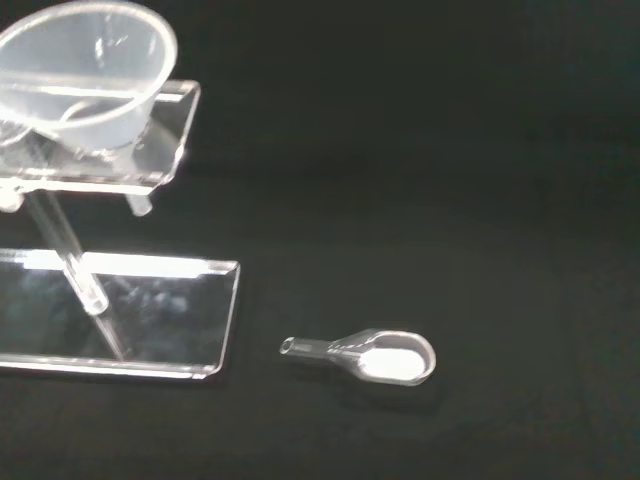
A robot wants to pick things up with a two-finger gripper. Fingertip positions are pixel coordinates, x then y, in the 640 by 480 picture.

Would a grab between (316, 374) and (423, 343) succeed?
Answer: No

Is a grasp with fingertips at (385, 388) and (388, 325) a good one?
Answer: Yes

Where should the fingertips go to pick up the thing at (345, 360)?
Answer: [[335, 320], [411, 401]]

